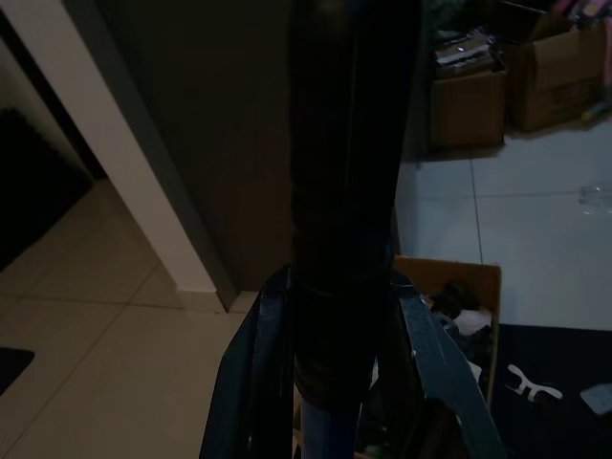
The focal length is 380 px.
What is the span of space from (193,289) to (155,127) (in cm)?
45.4

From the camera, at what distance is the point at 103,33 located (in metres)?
0.739

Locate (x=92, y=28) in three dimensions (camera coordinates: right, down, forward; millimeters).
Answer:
(-408, -383, 720)

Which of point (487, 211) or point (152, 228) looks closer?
point (152, 228)

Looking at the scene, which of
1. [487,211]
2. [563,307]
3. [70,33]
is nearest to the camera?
[70,33]

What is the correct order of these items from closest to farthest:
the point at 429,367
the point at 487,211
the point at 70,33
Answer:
the point at 429,367 → the point at 70,33 → the point at 487,211

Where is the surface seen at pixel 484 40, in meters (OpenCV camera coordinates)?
(0.621, -0.665, 1.332)

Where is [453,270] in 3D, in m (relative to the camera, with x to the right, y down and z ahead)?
(0.319, 0.087, 0.830)

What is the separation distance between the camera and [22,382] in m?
1.064

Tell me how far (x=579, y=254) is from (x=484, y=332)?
0.432m

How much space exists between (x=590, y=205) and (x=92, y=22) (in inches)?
52.00

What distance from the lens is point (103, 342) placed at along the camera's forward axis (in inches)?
43.78

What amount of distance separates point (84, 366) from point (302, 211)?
122.2 cm

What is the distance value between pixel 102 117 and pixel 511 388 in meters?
0.991

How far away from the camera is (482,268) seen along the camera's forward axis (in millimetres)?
804

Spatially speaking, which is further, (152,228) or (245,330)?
(152,228)

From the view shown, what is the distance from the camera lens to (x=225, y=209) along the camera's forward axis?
3.124 ft

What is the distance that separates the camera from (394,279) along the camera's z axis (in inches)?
3.54

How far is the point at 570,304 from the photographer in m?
0.866

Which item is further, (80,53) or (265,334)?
(80,53)

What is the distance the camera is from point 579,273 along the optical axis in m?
0.925

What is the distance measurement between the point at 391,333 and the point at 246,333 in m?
0.031

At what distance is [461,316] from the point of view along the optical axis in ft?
2.657
